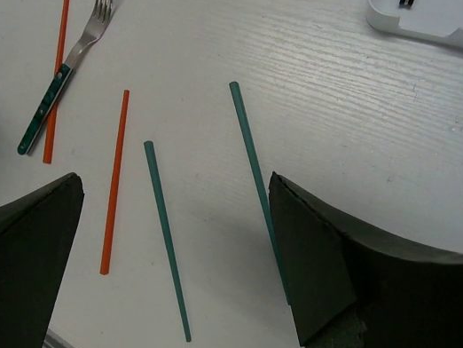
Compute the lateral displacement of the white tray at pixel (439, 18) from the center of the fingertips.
right: 176mm

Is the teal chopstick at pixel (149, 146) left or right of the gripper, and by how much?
left: 33mm

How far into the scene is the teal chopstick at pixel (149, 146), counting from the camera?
329mm

